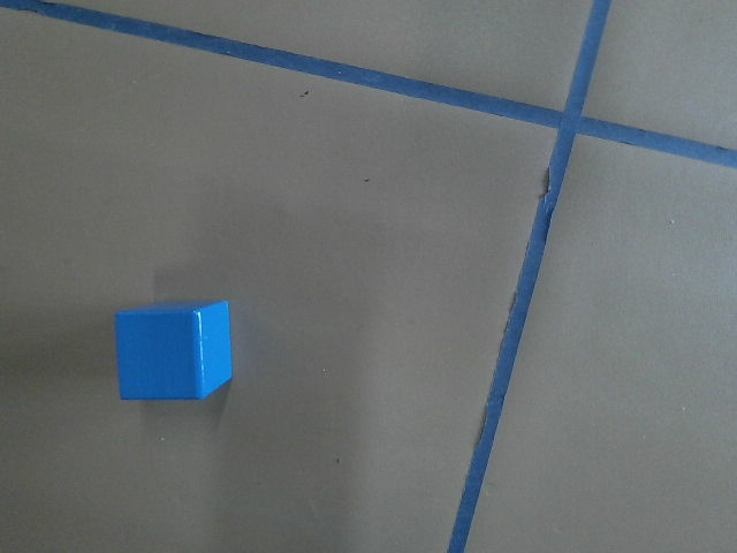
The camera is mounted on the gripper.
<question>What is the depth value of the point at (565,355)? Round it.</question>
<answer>The depth is 13in.</answer>
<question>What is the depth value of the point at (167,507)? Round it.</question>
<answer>The depth is 14in.</answer>
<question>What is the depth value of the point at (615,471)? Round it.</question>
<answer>The depth is 13in.</answer>
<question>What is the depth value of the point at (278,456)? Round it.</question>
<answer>The depth is 14in.</answer>
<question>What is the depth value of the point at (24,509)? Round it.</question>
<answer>The depth is 14in.</answer>
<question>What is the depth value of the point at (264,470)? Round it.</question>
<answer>The depth is 14in.</answer>
